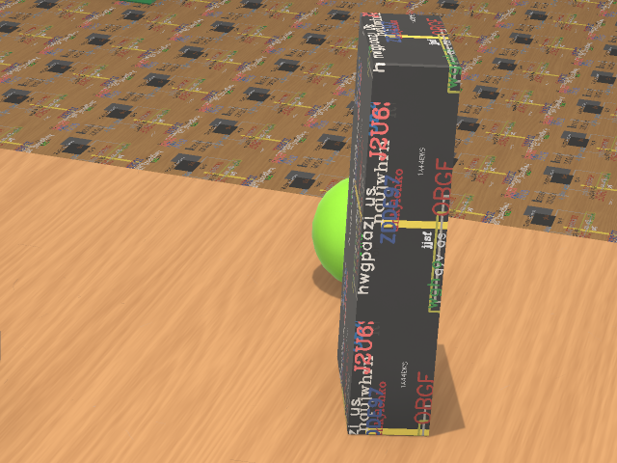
> the depth at the box at (x=396, y=221) (meters)? No need to be exact. Format: JSON
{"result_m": 0.80}
> Any idea how far point (x=442, y=316) is from the box at (x=396, y=221) (meters)? No need to be exact. Format: JSON
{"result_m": 0.18}
> How far does the camera sit from point (x=503, y=18) (meters)? No need to be exact. Format: JSON
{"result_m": 3.84}
> How much further from the camera does point (x=213, y=132) appear to be than point (x=528, y=253) (meters)? No need to be exact. Format: JSON
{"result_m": 2.03}
